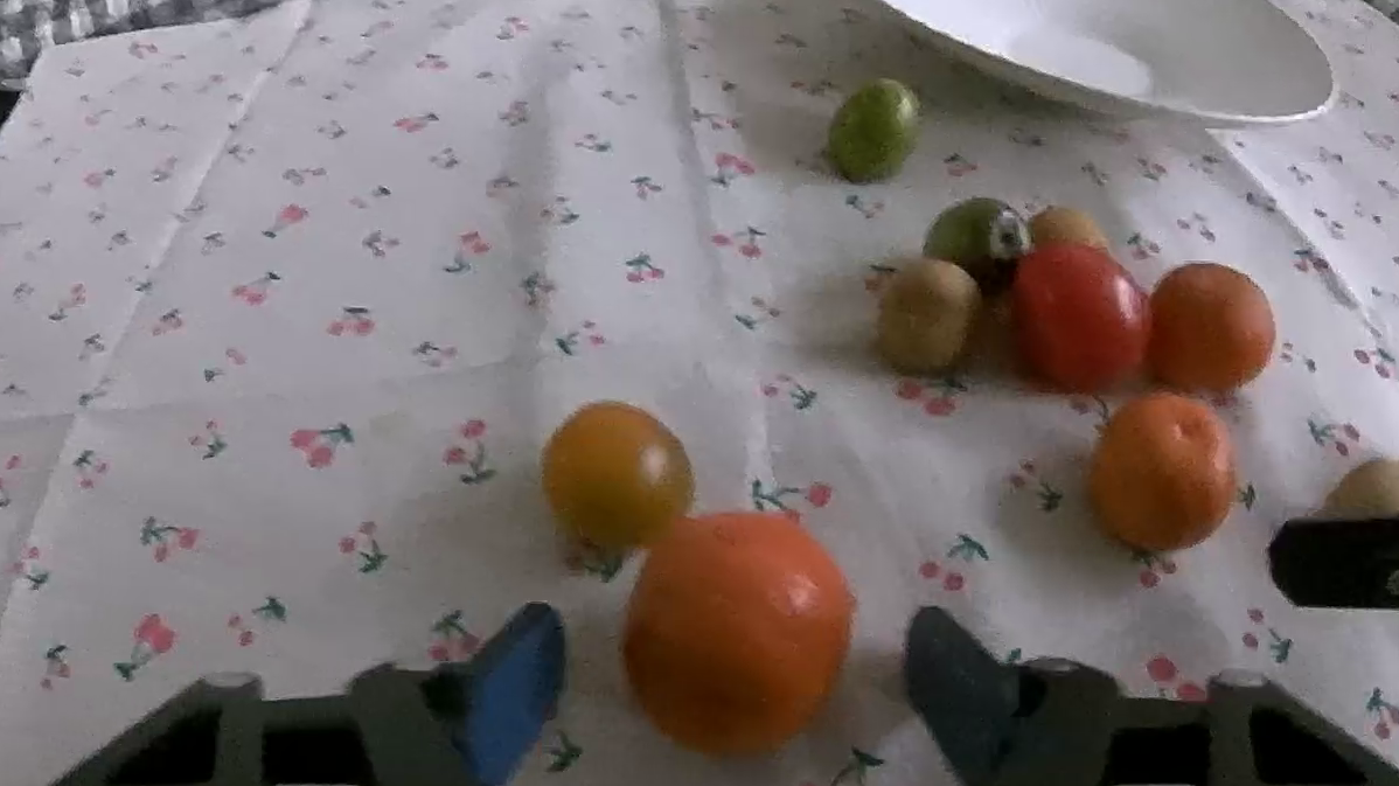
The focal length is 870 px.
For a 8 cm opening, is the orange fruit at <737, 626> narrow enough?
yes
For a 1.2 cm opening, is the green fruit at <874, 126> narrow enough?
no
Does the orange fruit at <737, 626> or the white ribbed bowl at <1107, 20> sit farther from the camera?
the white ribbed bowl
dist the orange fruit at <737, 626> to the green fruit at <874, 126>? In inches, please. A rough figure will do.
7 in
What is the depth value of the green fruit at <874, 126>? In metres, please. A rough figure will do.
0.26 m
